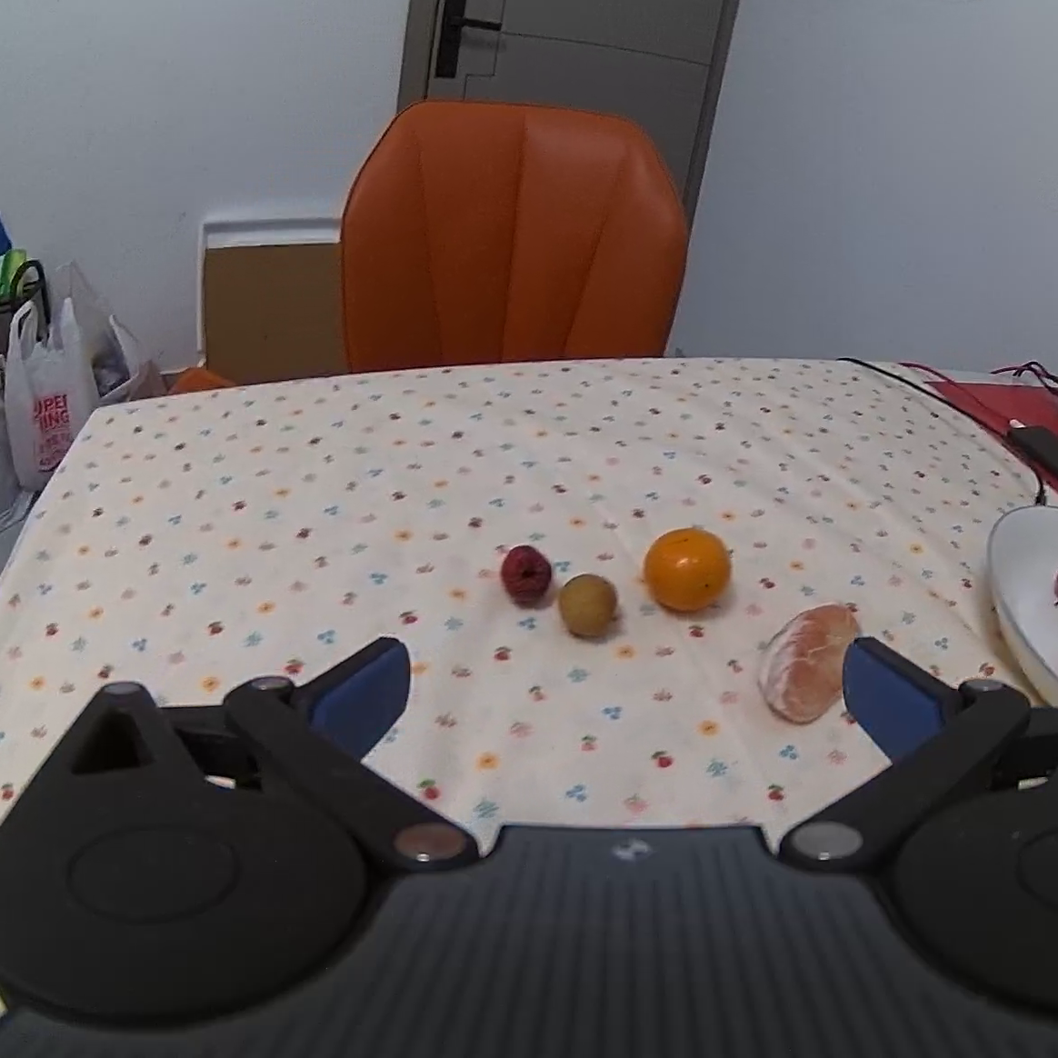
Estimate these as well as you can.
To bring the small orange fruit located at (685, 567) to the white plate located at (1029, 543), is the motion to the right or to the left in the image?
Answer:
Right
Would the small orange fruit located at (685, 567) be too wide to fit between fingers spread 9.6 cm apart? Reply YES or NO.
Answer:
NO
